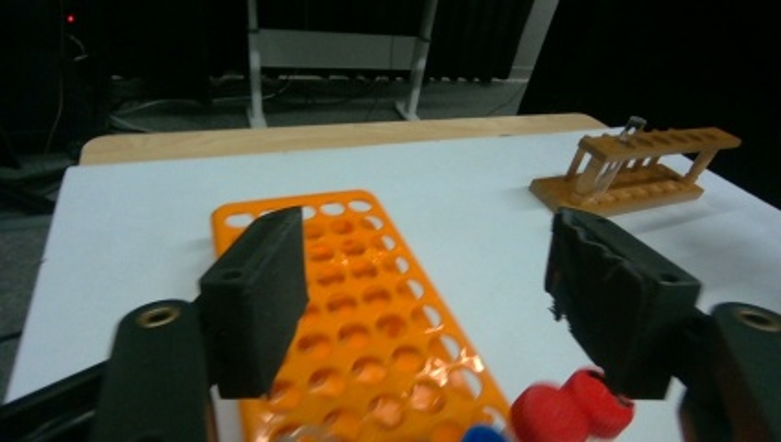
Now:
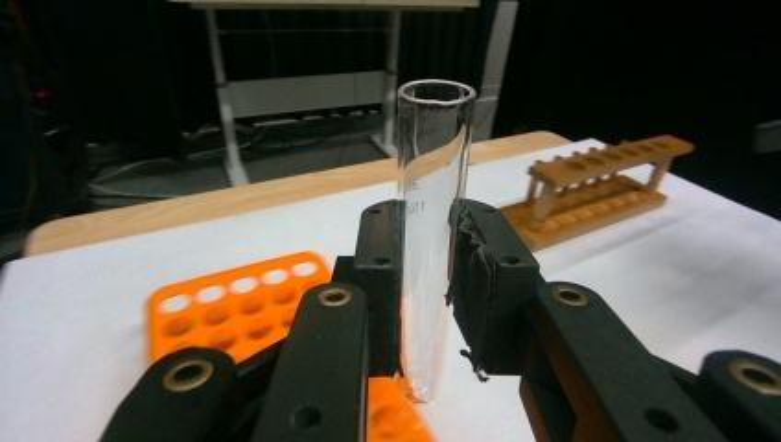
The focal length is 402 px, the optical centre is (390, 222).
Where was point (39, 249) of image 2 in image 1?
[93, 160]
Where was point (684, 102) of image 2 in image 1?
[724, 103]
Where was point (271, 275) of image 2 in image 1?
[329, 207]
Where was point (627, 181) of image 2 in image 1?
[665, 170]
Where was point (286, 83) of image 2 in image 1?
[317, 38]
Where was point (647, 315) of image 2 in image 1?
hidden
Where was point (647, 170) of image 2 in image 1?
[685, 162]
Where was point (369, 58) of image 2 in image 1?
[403, 23]
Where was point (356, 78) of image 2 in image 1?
[388, 41]
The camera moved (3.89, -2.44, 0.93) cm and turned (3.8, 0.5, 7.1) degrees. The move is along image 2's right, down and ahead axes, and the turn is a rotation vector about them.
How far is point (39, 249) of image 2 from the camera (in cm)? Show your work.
Same point in image 1: (93, 160)
Lens distortion: small
Corrected for the turn = (93, 160) rotated by (-3.8, -0.5, -7.1) degrees = (85, 224)
Shift in x = 85 − 39 = 46 px
Pixels from centre = 85 − 390 = -305 px
Depth = (focal length × move right − pixels from centre × move ahead) ÷ shift = (402 × 3.89 − (-305) × 0.93) ÷ 46 = (1563.78 − (-283.65)) ÷ 46 = 1847.43 ÷ 46 = 40.2 cm
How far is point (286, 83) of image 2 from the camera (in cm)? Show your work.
Same point in image 1: (317, 38)
Lens distortion: small
Corrected for the turn = (317, 38) rotated by (-3.8, -0.5, -7.1) degrees = (295, 79)
Shift in x = 295 − 286 = 9 px, too small to triangulate
Depth by eye ≈ 171.6 cm
